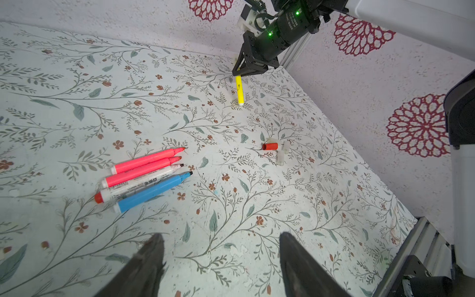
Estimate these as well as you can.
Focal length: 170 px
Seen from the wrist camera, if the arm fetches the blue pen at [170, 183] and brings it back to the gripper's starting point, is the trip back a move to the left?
No
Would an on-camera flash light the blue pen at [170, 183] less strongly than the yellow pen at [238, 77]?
No
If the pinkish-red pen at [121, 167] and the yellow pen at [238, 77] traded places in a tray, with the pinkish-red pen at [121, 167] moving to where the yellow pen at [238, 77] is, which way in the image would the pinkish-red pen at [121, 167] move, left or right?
Right
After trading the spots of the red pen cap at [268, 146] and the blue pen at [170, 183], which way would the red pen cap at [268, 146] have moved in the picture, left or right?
Left
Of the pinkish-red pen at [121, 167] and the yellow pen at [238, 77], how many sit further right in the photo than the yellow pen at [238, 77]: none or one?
None
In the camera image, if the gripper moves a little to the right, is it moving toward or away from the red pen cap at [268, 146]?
Toward
